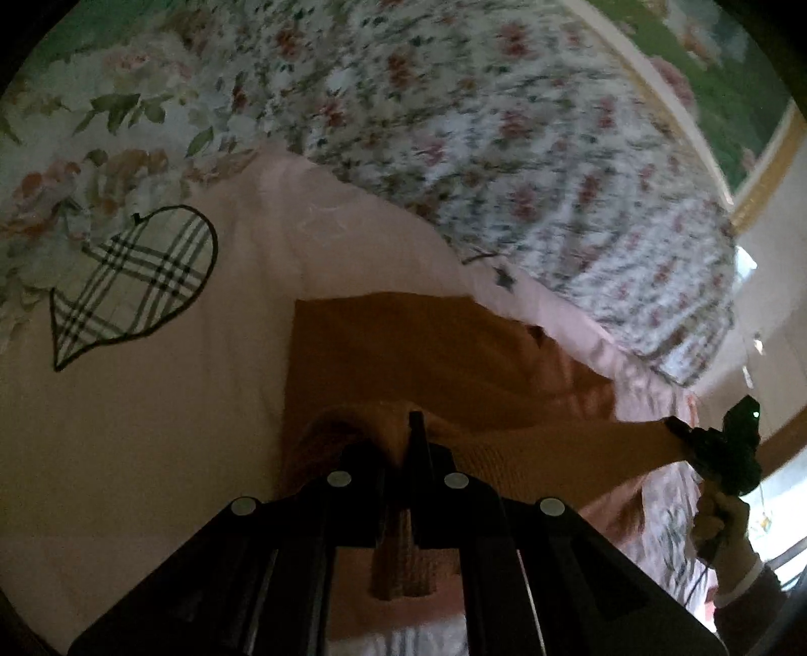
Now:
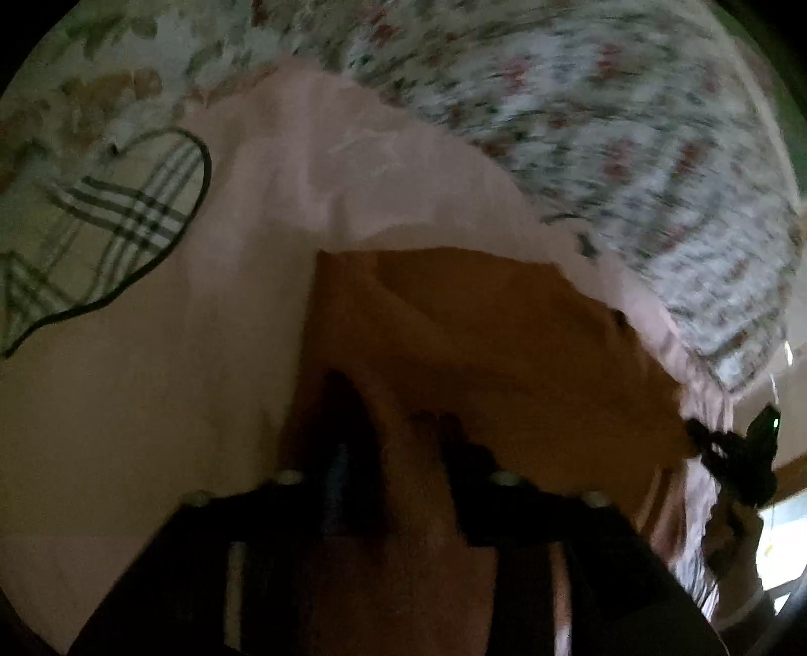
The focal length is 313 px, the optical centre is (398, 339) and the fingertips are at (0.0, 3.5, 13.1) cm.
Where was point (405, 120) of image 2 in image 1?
[352, 195]
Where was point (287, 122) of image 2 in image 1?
[268, 204]
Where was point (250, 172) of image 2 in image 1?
[245, 244]
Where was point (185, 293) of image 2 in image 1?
[205, 331]
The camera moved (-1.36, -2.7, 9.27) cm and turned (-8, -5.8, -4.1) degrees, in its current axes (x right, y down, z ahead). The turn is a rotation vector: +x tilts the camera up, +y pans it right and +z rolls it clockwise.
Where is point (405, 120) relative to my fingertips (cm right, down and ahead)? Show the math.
Same point in image 1: (352, 195)
Lens distortion: too large to triangulate
Estimated depth ≈ 24.1 cm
Right of the camera ≈ 0.7 cm
Down from the camera ≈ -20.6 cm
Offset = (right, down, depth) - fingertips = (0.7, -20.6, 24.1) - (0.0, 3.5, 13.1) = (0.7, -24.1, 11.0) cm
Between the fingers? no
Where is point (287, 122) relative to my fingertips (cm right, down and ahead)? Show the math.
Same point in image 1: (268, 204)
Lens distortion: too large to triangulate
Estimated depth ≈ 18.3 cm
Right of the camera ≈ -8.3 cm
Down from the camera ≈ -16.4 cm
Offset = (right, down, depth) - fingertips = (-8.3, -16.4, 18.3) - (0.0, 3.5, 13.1) = (-8.3, -19.9, 5.2) cm
Between the fingers? no
